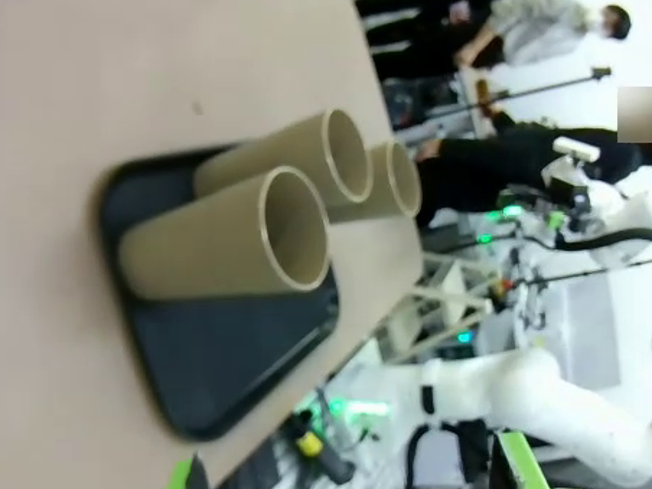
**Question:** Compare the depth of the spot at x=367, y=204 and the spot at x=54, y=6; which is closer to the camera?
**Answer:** the spot at x=54, y=6

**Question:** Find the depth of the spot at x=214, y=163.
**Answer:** 49.6 centimetres

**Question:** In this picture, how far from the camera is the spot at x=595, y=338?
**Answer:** 263.1 centimetres

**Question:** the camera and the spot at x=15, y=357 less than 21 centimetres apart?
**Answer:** no

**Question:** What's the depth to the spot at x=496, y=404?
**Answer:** 80.9 centimetres

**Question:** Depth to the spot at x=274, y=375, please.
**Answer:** 56.6 centimetres

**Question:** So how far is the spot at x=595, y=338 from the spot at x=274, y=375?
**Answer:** 261.3 centimetres

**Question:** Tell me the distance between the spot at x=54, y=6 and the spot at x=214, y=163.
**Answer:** 21.5 centimetres

